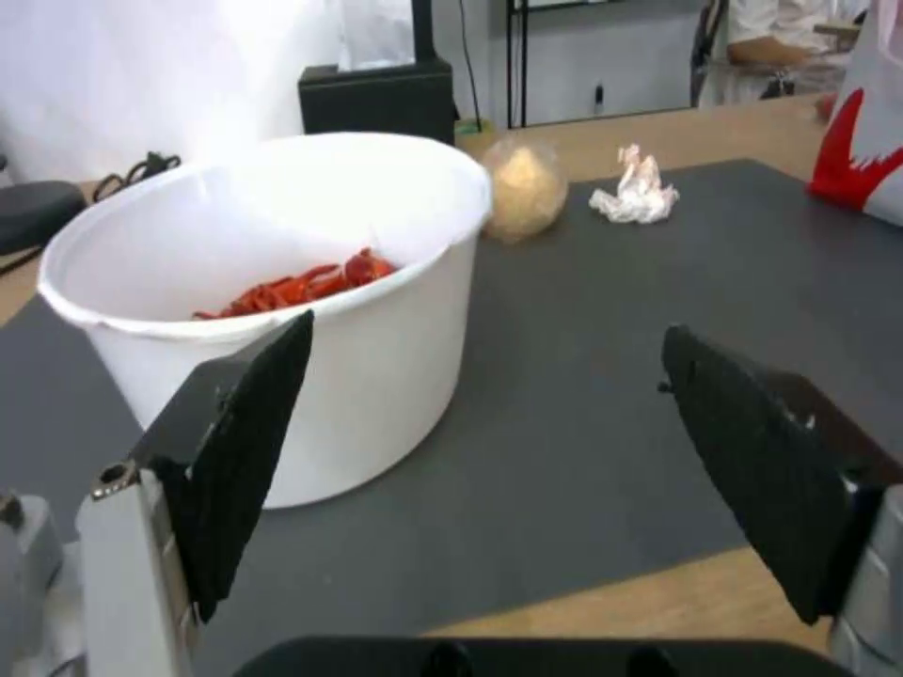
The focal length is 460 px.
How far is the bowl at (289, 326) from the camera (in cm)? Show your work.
Real span ≈ 21.8 cm
Edge pixels: (241, 154), (336, 493)
Span in pixels = √((336 - 241)² + (493 - 154)²) = 352 px
Distance = focal length × real span / span in pixels = 460 × 21.8 / 352 = 28.5 cm
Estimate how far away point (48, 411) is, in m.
0.289
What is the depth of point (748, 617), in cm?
17.9
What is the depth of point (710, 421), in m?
0.105
